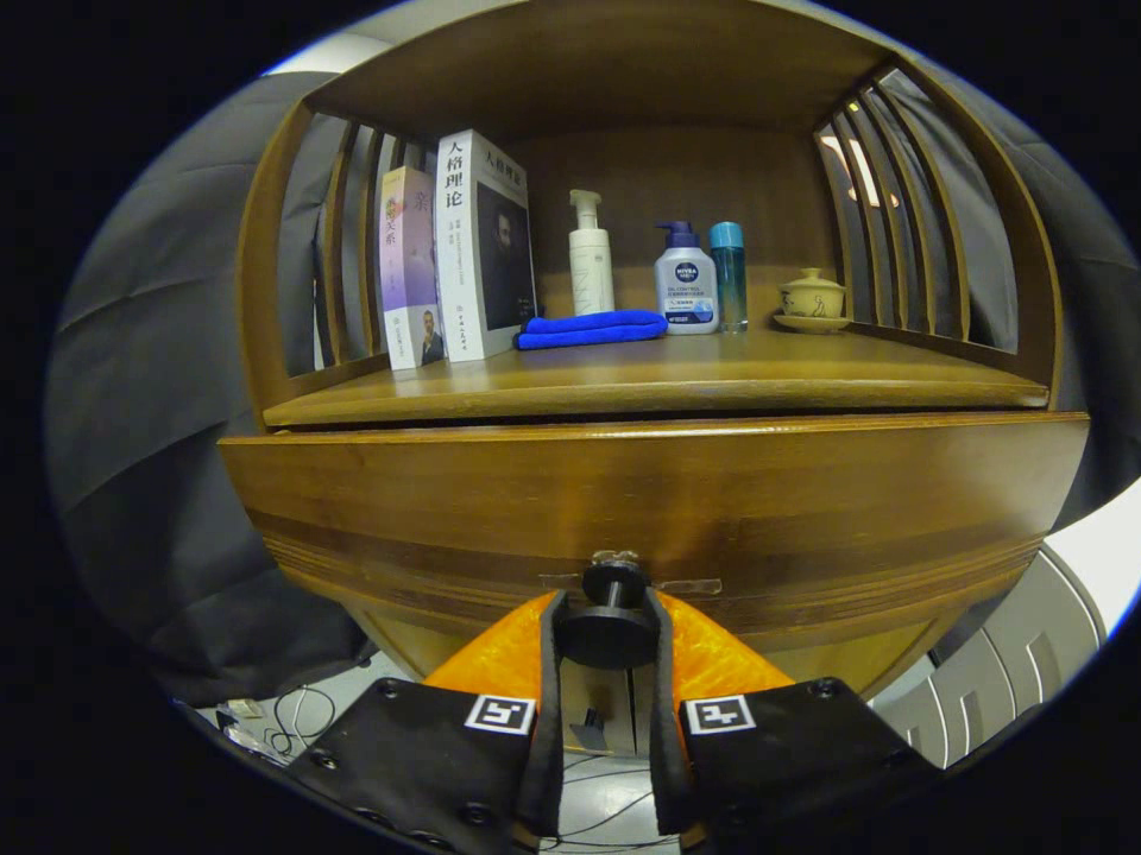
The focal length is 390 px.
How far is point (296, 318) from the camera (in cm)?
56.6
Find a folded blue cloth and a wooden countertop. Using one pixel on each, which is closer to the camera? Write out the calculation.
Folded blue cloth: pixel (591, 330), depth ≈ 33.0 cm
Wooden countertop: pixel (666, 381), depth ≈ 15.5 cm
Depths: 15.5 < 33.0
Answer: wooden countertop
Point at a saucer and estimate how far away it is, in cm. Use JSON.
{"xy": [812, 323], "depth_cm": 34.7}
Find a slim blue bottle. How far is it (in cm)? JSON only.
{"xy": [727, 277], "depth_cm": 35.9}
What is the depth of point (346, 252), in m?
0.274
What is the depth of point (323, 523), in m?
0.166
